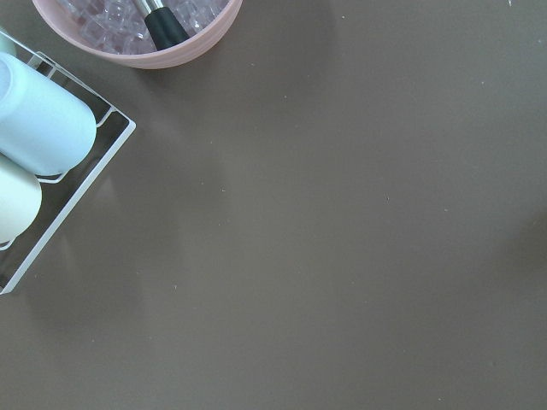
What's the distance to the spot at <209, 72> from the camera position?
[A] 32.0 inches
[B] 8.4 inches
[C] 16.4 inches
[C]
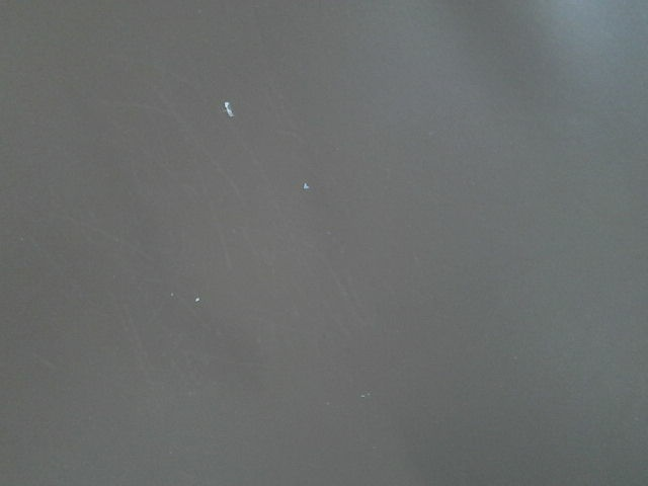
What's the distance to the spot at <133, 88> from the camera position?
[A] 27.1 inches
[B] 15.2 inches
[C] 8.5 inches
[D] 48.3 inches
[C]
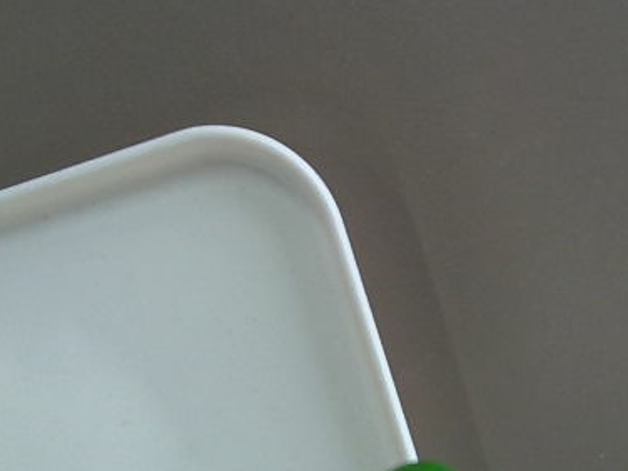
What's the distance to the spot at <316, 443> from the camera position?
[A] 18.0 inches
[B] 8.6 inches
[B]
